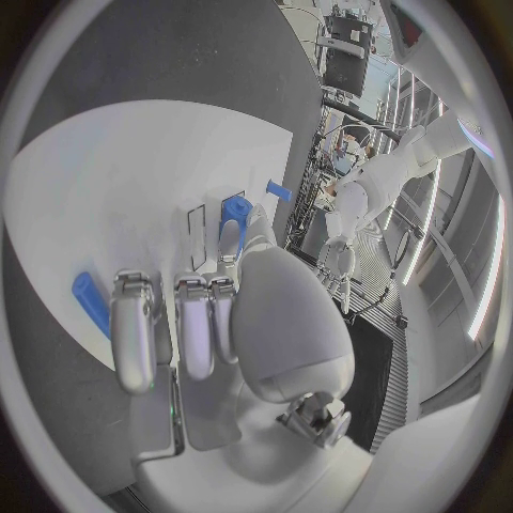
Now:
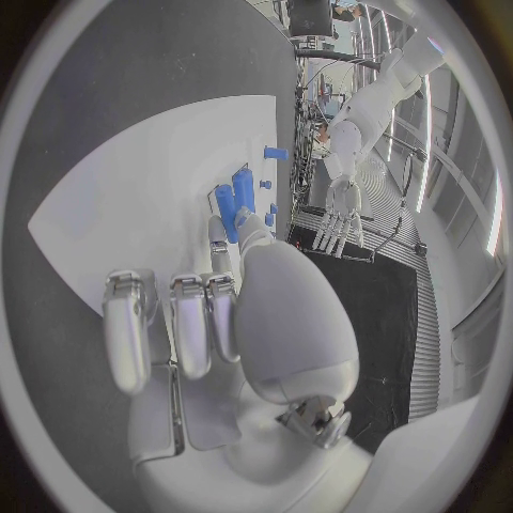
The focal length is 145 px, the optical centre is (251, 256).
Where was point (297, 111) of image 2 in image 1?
[310, 157]
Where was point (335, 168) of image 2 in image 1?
[335, 226]
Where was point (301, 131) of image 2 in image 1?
[310, 178]
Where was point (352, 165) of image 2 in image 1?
[352, 228]
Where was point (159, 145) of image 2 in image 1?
[146, 137]
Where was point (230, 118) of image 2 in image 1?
[238, 136]
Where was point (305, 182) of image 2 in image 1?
[302, 226]
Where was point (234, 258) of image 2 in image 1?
hidden
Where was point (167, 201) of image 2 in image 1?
[140, 203]
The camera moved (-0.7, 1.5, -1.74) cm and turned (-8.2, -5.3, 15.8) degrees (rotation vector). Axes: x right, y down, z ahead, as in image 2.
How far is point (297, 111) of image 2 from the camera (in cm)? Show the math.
In image 1: (310, 157)
Lens distortion: too large to triangulate
Depth by eye ≈ 47.6 cm
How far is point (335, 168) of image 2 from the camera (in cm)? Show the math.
In image 1: (335, 226)
Lens distortion: too large to triangulate
Depth by eye ≈ 30.0 cm
